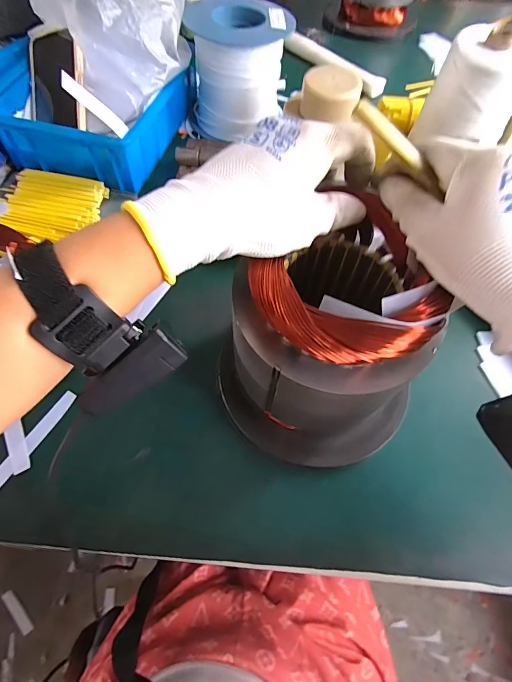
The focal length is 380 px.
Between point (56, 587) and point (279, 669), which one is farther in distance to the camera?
point (56, 587)

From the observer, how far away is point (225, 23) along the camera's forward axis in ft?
1.687

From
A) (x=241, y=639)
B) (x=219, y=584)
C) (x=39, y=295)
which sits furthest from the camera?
(x=219, y=584)

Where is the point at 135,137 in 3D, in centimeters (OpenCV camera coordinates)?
(-15.3, -25.9, 48.0)

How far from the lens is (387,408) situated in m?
0.375

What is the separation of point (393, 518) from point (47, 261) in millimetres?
350

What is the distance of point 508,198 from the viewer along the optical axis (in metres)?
0.194

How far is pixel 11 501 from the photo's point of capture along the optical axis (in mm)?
341

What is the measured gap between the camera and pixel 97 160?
1.600ft

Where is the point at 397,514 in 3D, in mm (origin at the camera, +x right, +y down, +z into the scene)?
(132, 163, 353)

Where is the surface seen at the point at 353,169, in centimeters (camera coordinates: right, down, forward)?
(6.7, -11.9, 26.0)

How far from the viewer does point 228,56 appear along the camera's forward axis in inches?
21.16

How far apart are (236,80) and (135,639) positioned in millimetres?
710

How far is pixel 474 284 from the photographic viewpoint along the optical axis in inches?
8.09

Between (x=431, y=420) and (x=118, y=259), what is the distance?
33.5 cm

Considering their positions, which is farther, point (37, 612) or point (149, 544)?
point (37, 612)

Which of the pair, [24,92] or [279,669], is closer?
[279,669]

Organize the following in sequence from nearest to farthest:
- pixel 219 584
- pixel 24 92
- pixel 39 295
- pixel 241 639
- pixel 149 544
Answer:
1. pixel 39 295
2. pixel 149 544
3. pixel 241 639
4. pixel 219 584
5. pixel 24 92

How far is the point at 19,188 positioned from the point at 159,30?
0.877ft

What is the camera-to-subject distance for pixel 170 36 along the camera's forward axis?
1.544ft

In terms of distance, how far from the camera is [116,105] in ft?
1.657

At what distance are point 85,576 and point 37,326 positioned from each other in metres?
0.998

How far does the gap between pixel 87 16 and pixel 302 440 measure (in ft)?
1.772
